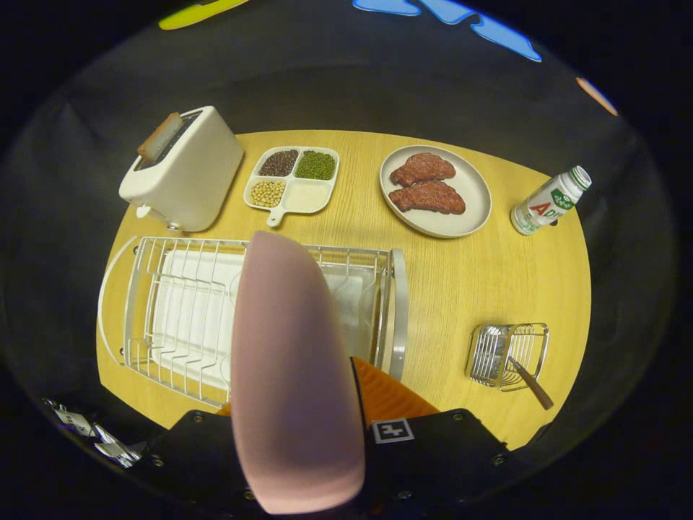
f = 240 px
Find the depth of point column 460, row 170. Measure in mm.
about 395 millimeters

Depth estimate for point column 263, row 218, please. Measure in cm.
about 37.6 centimeters

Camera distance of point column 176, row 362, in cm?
about 28.4 centimeters

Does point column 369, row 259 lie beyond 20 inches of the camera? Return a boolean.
false

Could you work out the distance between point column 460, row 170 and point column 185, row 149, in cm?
about 47.8 centimeters

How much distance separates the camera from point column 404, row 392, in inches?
about 3.7 inches

